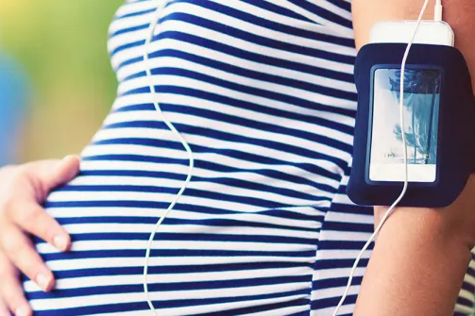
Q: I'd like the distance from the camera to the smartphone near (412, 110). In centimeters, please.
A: Approximately 93.5 cm
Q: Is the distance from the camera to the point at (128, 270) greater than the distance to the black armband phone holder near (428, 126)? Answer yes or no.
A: Yes
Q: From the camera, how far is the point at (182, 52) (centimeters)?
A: Approximately 106.7 cm
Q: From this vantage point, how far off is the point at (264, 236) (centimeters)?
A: Approximately 105.0 cm
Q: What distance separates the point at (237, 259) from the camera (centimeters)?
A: Approximately 105.3 cm
